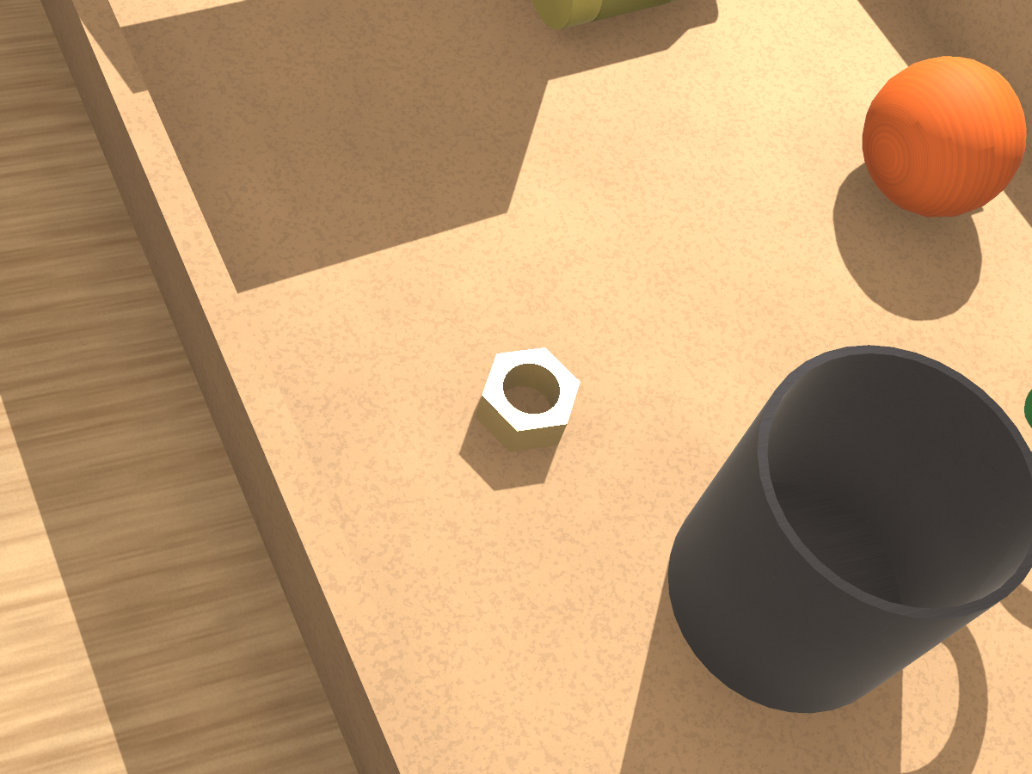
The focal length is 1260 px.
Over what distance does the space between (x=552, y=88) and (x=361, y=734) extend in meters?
0.302

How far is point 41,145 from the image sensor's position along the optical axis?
0.495m

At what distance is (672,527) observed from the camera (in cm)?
45.4

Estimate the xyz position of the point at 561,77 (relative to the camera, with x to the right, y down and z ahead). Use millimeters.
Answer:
(20, -136, 553)

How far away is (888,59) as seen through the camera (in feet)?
1.944

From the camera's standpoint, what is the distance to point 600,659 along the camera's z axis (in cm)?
42.6

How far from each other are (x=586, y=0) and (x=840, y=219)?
0.144 metres

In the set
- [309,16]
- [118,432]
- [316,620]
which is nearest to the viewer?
[316,620]

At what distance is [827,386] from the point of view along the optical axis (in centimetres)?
40.1

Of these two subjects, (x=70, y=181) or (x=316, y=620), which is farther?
(x=70, y=181)

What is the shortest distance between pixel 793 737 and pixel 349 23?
34.5 cm

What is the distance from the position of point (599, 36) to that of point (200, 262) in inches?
9.98

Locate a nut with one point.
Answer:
[537, 377]

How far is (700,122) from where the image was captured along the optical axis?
554 millimetres

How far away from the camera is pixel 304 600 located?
38.6 cm

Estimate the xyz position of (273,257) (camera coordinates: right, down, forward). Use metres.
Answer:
(-0.093, -0.050, 0.483)

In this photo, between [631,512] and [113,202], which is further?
[113,202]

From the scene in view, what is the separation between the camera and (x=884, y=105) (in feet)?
1.688
